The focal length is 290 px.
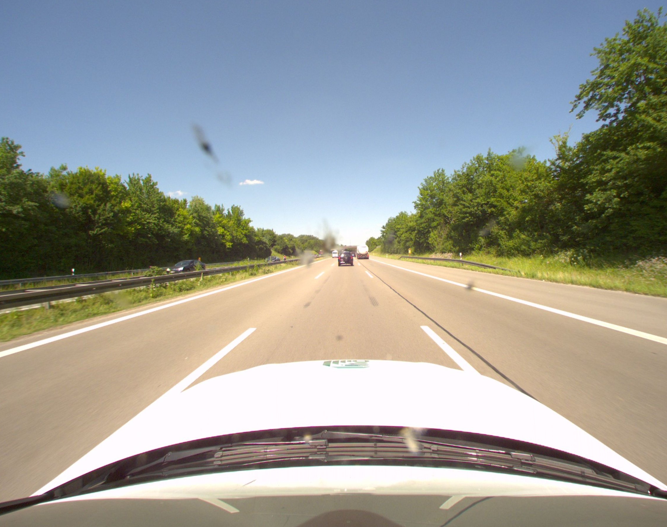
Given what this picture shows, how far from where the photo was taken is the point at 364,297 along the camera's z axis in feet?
32.0

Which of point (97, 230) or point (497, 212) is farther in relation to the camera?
point (97, 230)

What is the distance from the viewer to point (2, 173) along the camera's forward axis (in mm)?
23382

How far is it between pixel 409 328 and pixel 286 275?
1610cm

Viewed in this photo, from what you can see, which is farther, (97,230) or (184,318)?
(97,230)

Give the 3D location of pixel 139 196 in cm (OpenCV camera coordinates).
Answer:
(-2823, -965, 4223)

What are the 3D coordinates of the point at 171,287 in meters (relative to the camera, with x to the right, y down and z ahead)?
(-6.79, 1.00, 12.29)

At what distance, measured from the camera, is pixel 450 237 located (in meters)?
39.9

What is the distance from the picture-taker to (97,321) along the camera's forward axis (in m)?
7.19

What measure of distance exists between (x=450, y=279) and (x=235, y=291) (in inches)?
429

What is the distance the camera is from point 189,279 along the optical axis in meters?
14.3

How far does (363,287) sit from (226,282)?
8666mm

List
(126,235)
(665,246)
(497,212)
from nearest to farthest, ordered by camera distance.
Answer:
(665,246), (497,212), (126,235)

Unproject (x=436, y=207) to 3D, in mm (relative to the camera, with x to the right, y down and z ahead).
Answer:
(18811, -10115, 50772)

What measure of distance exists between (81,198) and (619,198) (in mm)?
47397

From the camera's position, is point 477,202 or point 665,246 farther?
point 477,202

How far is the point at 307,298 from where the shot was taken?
32.0ft

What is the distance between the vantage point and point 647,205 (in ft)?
40.4

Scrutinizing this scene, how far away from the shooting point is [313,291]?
11815 millimetres

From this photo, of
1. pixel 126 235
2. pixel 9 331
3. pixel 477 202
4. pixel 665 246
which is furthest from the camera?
pixel 126 235

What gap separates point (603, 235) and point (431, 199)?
34839mm

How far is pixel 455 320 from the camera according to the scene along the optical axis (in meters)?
6.21

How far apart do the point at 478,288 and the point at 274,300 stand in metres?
8.00
